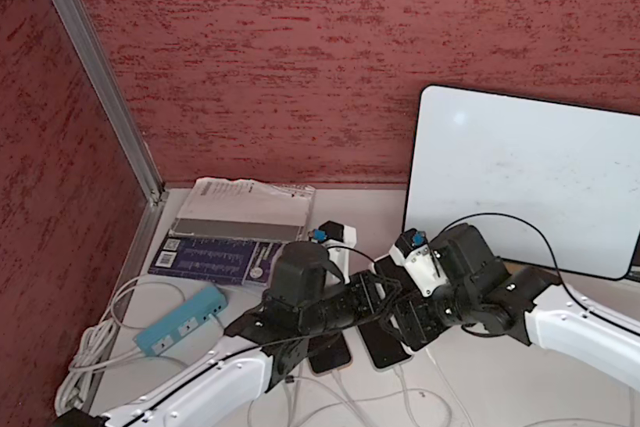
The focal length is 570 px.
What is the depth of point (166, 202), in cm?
121.7
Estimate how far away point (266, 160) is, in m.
1.22
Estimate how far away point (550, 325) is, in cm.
59.4
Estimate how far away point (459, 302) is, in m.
0.72
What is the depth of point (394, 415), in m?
0.91
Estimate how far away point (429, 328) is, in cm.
76.9
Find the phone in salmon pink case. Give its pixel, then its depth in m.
(324, 360), 0.964 m
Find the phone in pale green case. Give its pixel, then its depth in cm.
(391, 350), 82.2 cm
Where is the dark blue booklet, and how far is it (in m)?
(209, 260), 1.076 m
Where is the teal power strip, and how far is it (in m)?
(152, 341), 0.951 m
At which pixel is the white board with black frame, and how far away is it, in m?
(567, 188), 0.970 m
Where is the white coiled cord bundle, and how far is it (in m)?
(98, 345), 0.990 m
